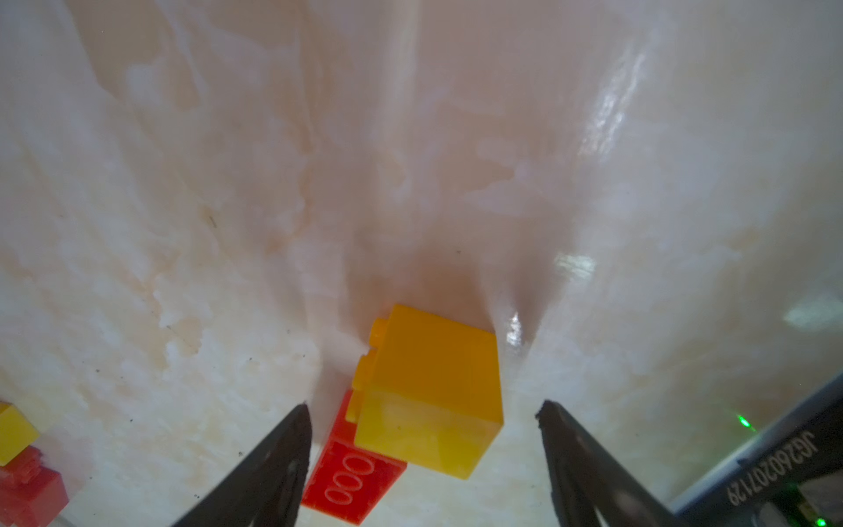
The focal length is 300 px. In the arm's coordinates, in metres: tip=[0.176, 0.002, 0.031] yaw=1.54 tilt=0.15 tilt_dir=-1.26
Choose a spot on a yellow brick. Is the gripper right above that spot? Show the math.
Yellow brick: at (434, 388)
Going straight down, the gripper lands at: (424, 425)
Error right in the picture ≈ 0.003 m
Error up in the picture ≈ 0.020 m
Picture right, in the arm's axes = (cos(yaw), sin(yaw)) = (cos(1.54), sin(1.54)) = (0.031, 1.000)
Picture up, in the arm's axes = (-sin(yaw), cos(yaw)) = (-1.000, 0.031)
Move = error right * picture right + error up * picture up = 0.003 * (0.031, 1.000) + 0.020 * (-1.000, 0.031) = (-0.020, 0.004) m
Target = tip + move = (0.176, 0.002) + (-0.020, 0.004) = (0.156, 0.006) m
Length of the move = sqrt((-0.020)^2 + 0.004^2) = 0.02040 m
Lined up (within 0.02 m)? 0.02040 >= 0.02, so no
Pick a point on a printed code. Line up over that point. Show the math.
Printed code: at (771, 475)
Going straight down, the gripper lands at: (424, 425)
Error right in the picture ≈ 0.131 m
Error up in the picture ≈ -0.031 m
Picture right, in the arm's axes = (cos(yaw), sin(yaw)) = (cos(1.54), sin(1.54)) = (0.031, 1.000)
Picture up, in the arm's axes = (-sin(yaw), cos(yaw)) = (-1.000, 0.031)
Move = error right * picture right + error up * picture up = 0.131 * (0.031, 1.000) + (-0.031) * (-1.000, 0.031) = (0.035, 0.130) m
Target = tip + move = (0.176, 0.002) + (0.035, 0.130) = (0.211, 0.132) m
Length of the move = sqrt(0.035^2 + 0.130^2) = 0.135 m
Lined up already (within 0.02 m)? 0.135 >= 0.02, so no
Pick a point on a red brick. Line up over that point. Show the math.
Red brick: at (351, 475)
Going straight down, the gripper lands at: (424, 425)
Error right in the picture ≈ -0.030 m
Error up in the picture ≈ -0.045 m
Picture right, in the arm's axes = (cos(yaw), sin(yaw)) = (cos(1.54), sin(1.54)) = (0.031, 1.000)
Picture up, in the arm's axes = (-sin(yaw), cos(yaw)) = (-1.000, 0.031)
Move = error right * picture right + error up * picture up = -0.030 * (0.031, 1.000) + (-0.045) * (-1.000, 0.031) = (0.044, -0.031) m
Target = tip + move = (0.176, 0.002) + (0.044, -0.031) = (0.220, -0.029) m
Length of the move = sqrt(0.044^2 + (-0.031)^2) = 0.054 m
Lined up already (within 0.02 m)? 0.054 >= 0.02, so no
